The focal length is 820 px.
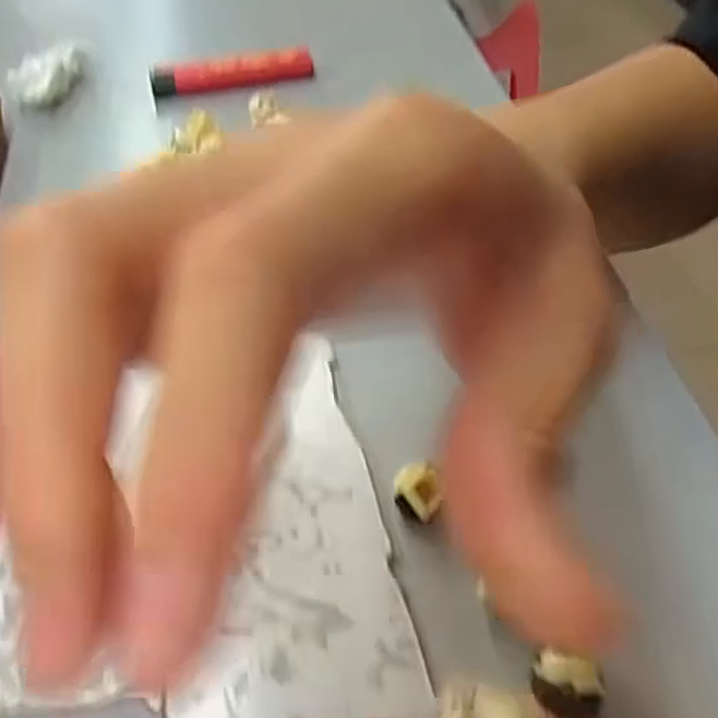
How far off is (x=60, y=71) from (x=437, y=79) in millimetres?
558

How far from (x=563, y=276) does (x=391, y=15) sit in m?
0.697

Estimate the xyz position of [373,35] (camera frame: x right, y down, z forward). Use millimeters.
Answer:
(14, -316, 781)

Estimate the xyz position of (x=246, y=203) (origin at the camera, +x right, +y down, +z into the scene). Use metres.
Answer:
(-0.014, -0.020, 0.103)

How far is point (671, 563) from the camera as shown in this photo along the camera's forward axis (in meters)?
0.244

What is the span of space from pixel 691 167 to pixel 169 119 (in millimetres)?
232

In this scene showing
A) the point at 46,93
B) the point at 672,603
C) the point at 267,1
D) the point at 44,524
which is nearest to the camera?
the point at 44,524

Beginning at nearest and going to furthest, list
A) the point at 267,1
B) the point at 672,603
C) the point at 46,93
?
the point at 672,603
the point at 46,93
the point at 267,1

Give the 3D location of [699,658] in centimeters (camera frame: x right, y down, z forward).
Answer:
(9.0, 7.9, 23.1)

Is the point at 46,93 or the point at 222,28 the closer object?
the point at 46,93

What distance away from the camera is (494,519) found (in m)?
0.105

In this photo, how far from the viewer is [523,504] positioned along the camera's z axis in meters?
0.105

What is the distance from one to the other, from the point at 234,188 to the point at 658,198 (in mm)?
250

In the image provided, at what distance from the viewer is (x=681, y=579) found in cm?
24.2

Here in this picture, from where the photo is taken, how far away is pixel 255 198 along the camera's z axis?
10.4 centimetres

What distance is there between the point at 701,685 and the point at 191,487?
0.625 feet

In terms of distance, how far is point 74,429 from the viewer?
89mm

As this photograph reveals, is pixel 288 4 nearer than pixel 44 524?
No

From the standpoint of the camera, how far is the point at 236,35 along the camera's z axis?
0.739m

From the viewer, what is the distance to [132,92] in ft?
2.559

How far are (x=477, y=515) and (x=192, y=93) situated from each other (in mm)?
330

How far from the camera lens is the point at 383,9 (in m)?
0.749

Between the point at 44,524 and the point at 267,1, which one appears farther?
the point at 267,1
